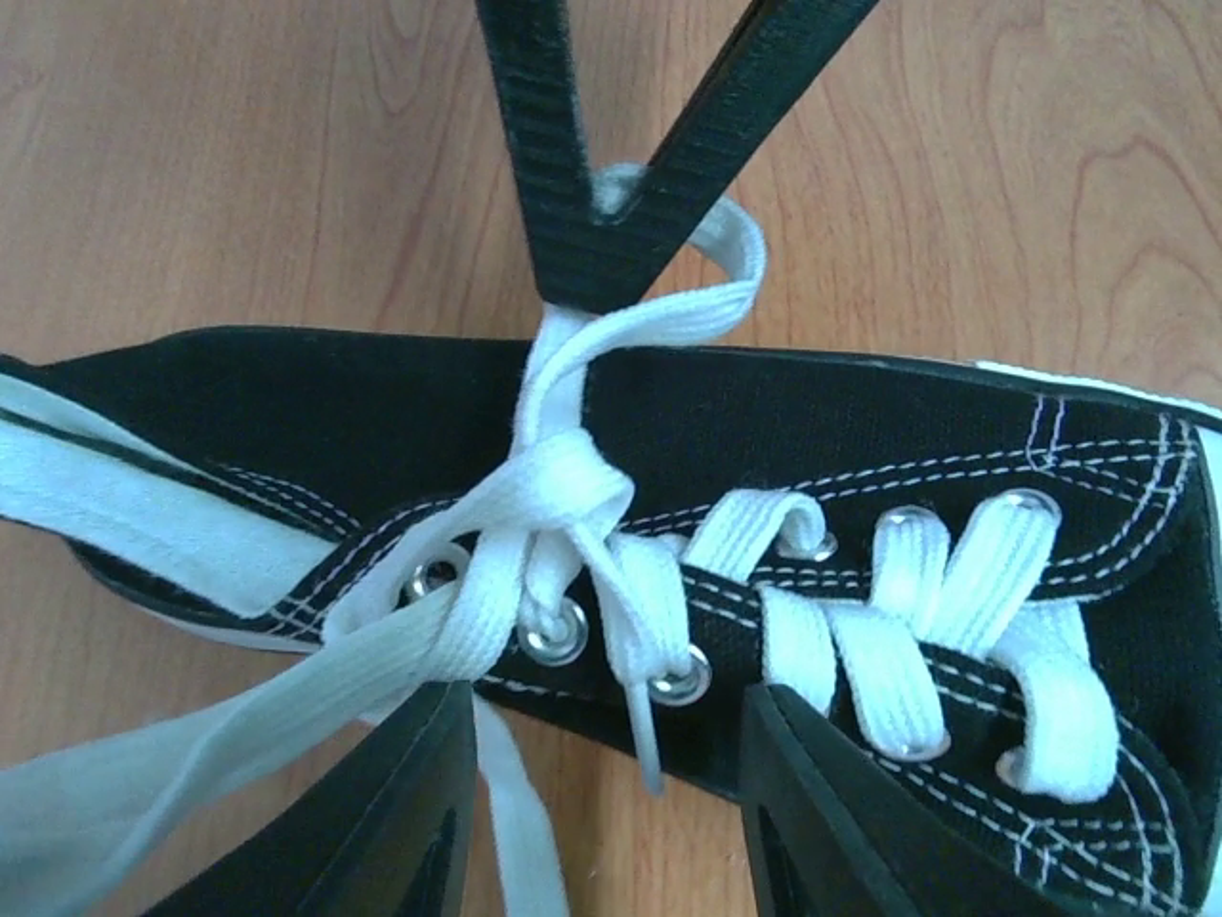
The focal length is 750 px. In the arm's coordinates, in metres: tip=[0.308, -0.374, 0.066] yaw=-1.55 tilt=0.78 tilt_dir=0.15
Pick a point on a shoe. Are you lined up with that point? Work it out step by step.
Shoe: at (892, 600)
Going straight down, the gripper lands at: (613, 731)
Gap right in the image ≈ 0.037 m
Gap up in the image ≈ 0.015 m
Image right, in the arm's axes = (cos(yaw), sin(yaw)) = (cos(-1.55), sin(-1.55)) = (0.021, -1.000)
Image up, in the arm's axes = (-sin(yaw), cos(yaw)) = (1.000, 0.021)
Move = gap right × image right + gap up × image up = 0.037 × (0.021, -1.000) + 0.015 × (1.000, 0.021) = (0.016, -0.037) m
Target = tip + move = (0.308, -0.374) + (0.016, -0.037) = (0.324, -0.411) m
Distance to move = √(0.016² + (-0.037)²) = 0.040 m
Lined up (within 0.02 m)? 0.040 ≥ 0.02, so no
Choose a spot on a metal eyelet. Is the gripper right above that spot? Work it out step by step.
Metal eyelet: at (548, 650)
Going straight down, the gripper lands at: (613, 731)
Gap right in the image ≈ -0.008 m
Gap up in the image ≈ 0.010 m
Image right, in the arm's axes = (cos(yaw), sin(yaw)) = (cos(-1.55), sin(-1.55)) = (0.021, -1.000)
Image up, in the arm's axes = (-sin(yaw), cos(yaw)) = (1.000, 0.021)
Move = gap right × image right + gap up × image up = -0.008 × (0.021, -1.000) + 0.010 × (1.000, 0.021) = (0.010, 0.008) m
Target = tip + move = (0.308, -0.374) + (0.010, 0.008) = (0.318, -0.366) m
Distance to move = √(0.010² + 0.008²) = 0.013 m
Lined up (within 0.02 m)? 0.013 < 0.02, so yes
